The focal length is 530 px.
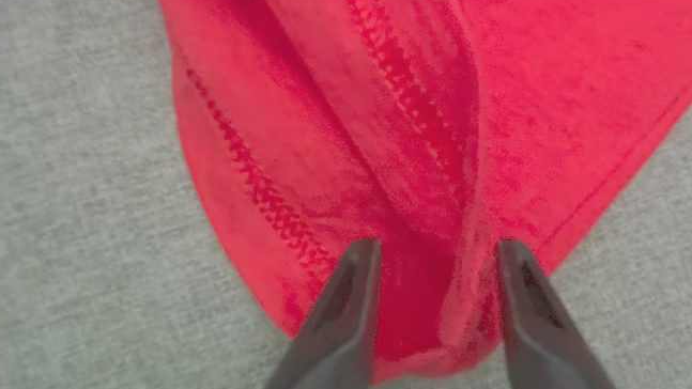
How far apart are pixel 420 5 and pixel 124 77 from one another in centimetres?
6.7

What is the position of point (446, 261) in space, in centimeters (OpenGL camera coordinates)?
(2.2, -1.5, -11.5)

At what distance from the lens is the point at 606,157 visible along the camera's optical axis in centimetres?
12.1

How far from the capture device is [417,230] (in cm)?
11.6

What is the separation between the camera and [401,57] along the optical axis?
11.5 centimetres

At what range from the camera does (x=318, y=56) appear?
0.117 meters

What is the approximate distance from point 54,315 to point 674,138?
14.5 centimetres

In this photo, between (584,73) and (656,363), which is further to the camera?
(584,73)

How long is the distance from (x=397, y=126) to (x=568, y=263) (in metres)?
0.051

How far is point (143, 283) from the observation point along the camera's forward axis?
0.114 metres

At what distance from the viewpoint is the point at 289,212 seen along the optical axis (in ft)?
0.396

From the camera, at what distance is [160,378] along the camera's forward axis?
0.109m

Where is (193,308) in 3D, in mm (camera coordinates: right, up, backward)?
(-30, -23, -112)

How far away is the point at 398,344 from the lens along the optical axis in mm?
109

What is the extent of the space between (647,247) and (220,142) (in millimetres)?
102

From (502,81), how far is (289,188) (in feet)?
0.191

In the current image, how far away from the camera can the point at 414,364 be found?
107mm

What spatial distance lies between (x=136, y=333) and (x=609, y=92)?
4.81 inches

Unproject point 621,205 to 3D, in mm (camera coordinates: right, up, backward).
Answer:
(66, -2, -117)
